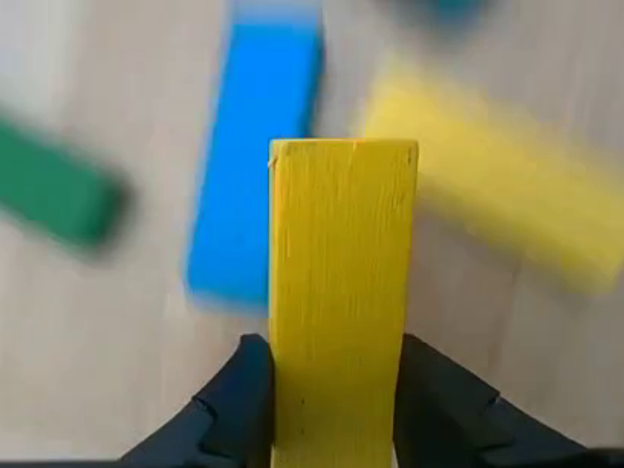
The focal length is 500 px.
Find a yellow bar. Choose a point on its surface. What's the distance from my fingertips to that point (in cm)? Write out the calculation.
Where the fingertips would meet: pixel (317, 367), depth ~ 11.0 cm
Yellow bar: pixel (344, 181), depth ~ 8.6 cm
Forward = object depth - fingertip depth = 8.6 - 11.0 = -2.4 cm
Right of the fingertips ~ 0.3 cm
Down from the fingertips ~ -3.6 cm
Total distance = sqrt(forward**2 + right**2 + down**2) = sqrt((-2.4)**2 + 0.3**2 + (-3.6)**2) = 4.3 cm
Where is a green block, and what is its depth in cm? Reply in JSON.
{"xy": [0, 161], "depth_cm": 14.0}
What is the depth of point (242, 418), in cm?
6.9
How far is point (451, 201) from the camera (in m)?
0.13
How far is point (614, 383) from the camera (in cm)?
13.4
